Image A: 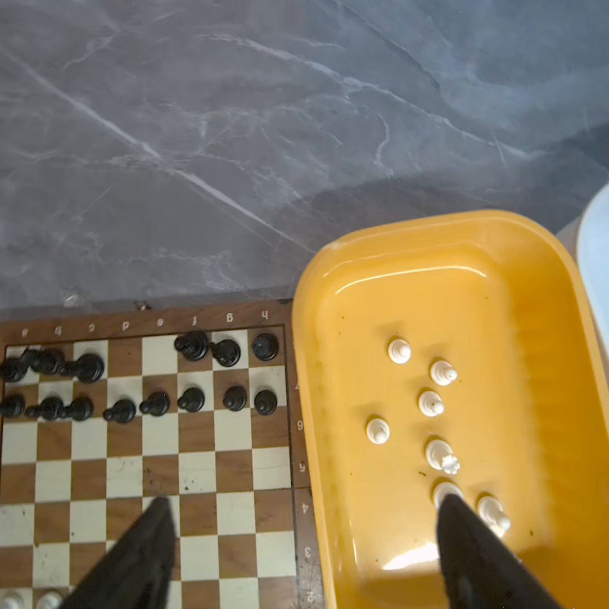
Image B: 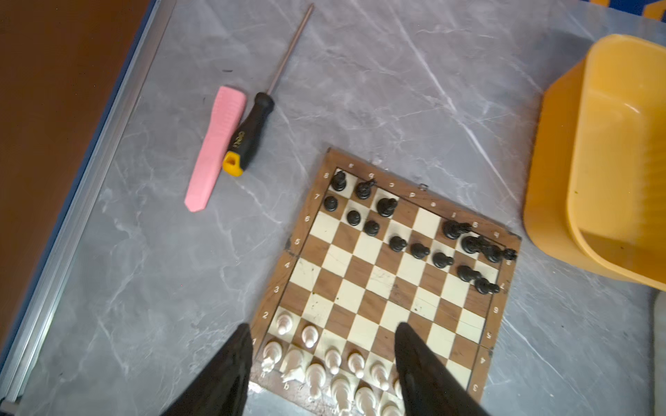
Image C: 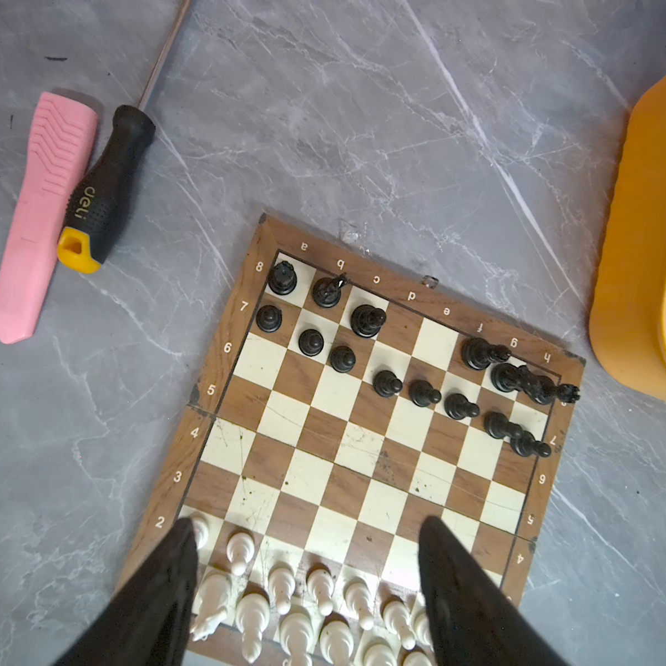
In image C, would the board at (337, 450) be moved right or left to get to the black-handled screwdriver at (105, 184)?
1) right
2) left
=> 2
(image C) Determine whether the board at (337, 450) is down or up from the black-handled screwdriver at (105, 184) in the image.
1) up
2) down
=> 2
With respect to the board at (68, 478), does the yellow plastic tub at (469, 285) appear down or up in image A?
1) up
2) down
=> 1
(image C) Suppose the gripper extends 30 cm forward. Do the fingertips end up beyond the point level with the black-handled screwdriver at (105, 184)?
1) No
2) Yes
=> 2
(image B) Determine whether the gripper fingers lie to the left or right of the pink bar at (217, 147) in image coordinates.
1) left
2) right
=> 2
